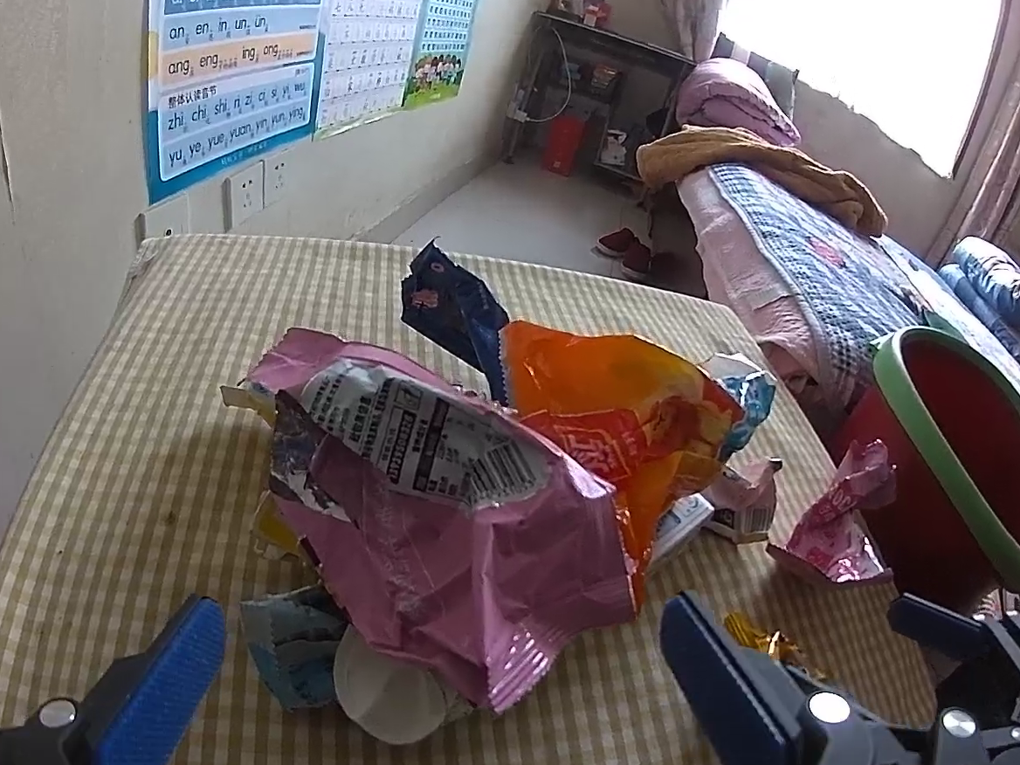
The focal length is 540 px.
I need the actual distance from the dark blue wrapper seen at column 449, row 309 to the round white plastic lid seen at column 383, row 698, not the on-screen one. Answer in cm. Return JSON. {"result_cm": 21}
From where this photo was taken, how far away is the big crinkly pink bag seen at column 449, row 545 in cm? Return JSON. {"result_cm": 14}
From where the camera stands, is the dark blue wrapper seen at column 449, row 309 or the round white plastic lid seen at column 383, row 698 closer? Return JSON. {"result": "round white plastic lid"}
gripper aperture needed for the big crinkly pink bag seen at column 449, row 545 in cm? Return JSON. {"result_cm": 7}
